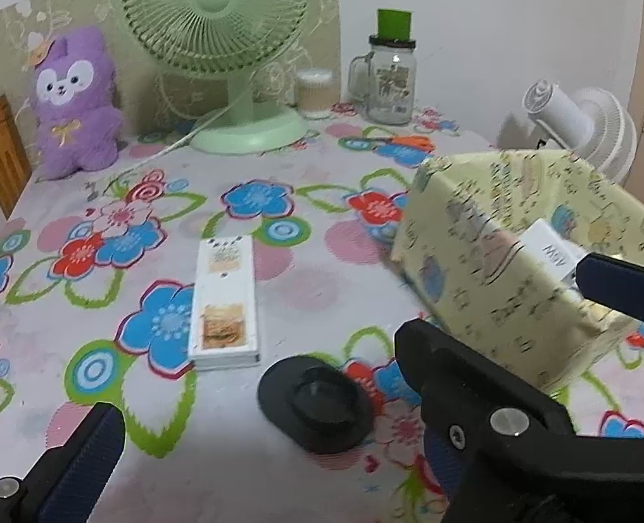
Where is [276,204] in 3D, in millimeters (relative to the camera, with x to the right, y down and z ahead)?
(-45, -58, 391)

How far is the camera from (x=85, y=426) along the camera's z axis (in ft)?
0.275

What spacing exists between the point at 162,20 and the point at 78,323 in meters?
0.323

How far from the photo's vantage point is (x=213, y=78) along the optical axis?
1.364 ft

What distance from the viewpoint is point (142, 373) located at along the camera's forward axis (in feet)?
0.755

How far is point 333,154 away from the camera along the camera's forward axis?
49.1 centimetres

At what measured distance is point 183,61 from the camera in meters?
0.384

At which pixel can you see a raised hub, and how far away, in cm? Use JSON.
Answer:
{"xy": [316, 409], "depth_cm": 20.8}

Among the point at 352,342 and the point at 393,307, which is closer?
the point at 352,342

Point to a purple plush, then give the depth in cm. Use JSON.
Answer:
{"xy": [75, 104], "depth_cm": 41.6}

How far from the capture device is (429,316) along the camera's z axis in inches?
11.02

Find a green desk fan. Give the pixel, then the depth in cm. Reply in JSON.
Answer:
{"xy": [217, 15], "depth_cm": 33.8}

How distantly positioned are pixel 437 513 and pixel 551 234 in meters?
0.232

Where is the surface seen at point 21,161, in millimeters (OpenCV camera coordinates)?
(-471, -177, 472)

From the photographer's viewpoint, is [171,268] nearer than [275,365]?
No

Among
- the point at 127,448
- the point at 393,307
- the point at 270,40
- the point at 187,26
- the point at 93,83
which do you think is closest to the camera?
the point at 127,448

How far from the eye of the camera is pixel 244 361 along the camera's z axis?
0.769 feet

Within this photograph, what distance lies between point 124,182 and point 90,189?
48 mm

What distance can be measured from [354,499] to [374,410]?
5.7cm

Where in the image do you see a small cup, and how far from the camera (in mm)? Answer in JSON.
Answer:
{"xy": [316, 92], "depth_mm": 577}

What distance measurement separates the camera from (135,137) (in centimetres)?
56.5
